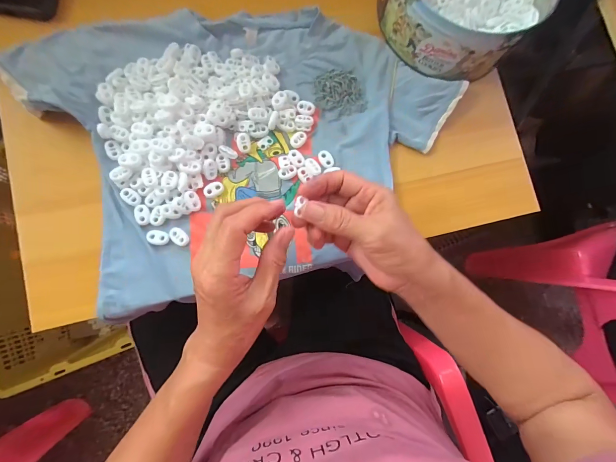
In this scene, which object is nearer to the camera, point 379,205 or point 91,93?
point 379,205

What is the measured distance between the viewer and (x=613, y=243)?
62.2 cm

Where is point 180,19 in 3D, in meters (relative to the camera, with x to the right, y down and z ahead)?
(-0.143, -0.238, 0.320)

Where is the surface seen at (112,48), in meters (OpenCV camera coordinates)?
(-0.220, -0.206, 0.321)

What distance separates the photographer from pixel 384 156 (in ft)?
1.132

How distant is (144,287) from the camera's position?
0.302 meters

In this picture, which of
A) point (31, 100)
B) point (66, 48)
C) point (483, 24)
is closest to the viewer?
point (31, 100)

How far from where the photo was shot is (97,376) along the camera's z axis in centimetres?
76.5

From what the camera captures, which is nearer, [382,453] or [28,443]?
[382,453]

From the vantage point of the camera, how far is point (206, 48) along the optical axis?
1.100ft

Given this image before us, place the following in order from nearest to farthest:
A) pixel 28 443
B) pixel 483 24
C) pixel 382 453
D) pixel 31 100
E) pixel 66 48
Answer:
pixel 382 453 < pixel 31 100 < pixel 66 48 < pixel 483 24 < pixel 28 443

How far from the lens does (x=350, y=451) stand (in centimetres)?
21.9

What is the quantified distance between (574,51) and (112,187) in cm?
91.5

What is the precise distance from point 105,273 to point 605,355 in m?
0.911

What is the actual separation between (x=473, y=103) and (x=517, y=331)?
27.9cm

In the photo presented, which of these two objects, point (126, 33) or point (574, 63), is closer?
point (126, 33)

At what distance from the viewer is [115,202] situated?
307mm

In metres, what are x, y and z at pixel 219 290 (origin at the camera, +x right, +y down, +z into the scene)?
(-0.065, 0.043, 0.208)

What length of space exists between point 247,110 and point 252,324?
0.775 feet

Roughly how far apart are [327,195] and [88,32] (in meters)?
0.328

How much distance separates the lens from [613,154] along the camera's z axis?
2.120ft

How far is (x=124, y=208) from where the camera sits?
0.307 meters

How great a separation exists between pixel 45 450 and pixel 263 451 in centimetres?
72.1
